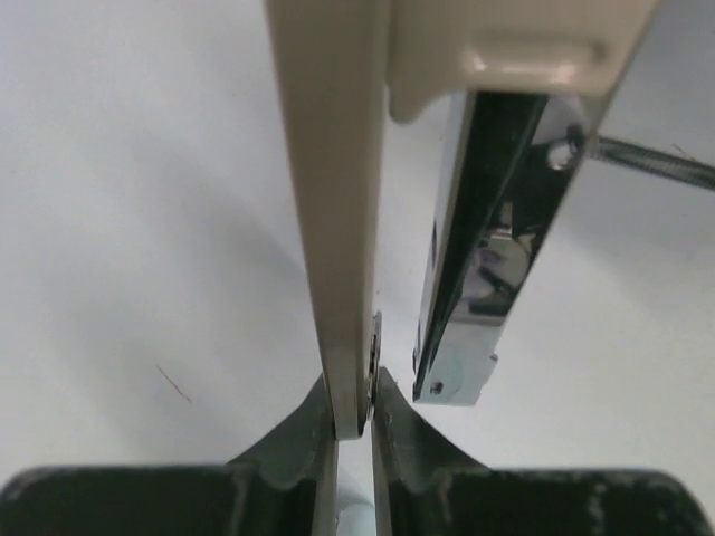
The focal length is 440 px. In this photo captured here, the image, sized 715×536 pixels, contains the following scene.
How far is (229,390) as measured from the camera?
0.220 m

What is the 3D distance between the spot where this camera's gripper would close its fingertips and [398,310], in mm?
36

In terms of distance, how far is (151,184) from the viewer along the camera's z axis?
201 mm

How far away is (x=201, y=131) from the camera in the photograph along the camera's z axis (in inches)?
7.30

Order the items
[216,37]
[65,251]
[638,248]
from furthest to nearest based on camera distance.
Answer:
1. [65,251]
2. [216,37]
3. [638,248]

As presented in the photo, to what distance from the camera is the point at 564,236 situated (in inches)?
6.08

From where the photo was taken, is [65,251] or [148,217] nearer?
[148,217]

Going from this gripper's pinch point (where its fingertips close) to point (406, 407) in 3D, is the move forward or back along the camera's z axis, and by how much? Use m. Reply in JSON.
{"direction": "back", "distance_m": 0.068}

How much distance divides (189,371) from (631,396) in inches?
7.89

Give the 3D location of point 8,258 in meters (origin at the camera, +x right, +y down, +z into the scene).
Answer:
(-0.198, -0.007, 0.243)

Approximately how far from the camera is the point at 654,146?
139 millimetres

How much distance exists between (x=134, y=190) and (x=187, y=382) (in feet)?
0.328

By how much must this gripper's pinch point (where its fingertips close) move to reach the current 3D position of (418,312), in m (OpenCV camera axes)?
(0.025, -0.001, 0.030)

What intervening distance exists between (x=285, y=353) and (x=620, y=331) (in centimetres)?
13.9

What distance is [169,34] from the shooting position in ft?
0.582

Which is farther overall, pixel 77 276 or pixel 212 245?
pixel 77 276

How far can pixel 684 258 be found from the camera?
0.145 m

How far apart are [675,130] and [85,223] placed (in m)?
0.253

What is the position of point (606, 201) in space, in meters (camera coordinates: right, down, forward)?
(0.083, -0.024, 0.147)

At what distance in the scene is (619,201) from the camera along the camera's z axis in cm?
14.6

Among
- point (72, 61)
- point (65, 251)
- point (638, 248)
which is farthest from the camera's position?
point (65, 251)

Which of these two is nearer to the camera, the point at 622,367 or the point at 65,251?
the point at 622,367

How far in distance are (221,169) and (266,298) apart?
0.197 ft

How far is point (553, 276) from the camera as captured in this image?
15.9 centimetres

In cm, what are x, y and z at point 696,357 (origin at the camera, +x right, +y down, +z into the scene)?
(11.8, 3.1, 15.3)

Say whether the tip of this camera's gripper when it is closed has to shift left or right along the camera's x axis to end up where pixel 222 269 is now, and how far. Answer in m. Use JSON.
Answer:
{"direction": "left", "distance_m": 0.062}

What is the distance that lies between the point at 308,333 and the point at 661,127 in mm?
152
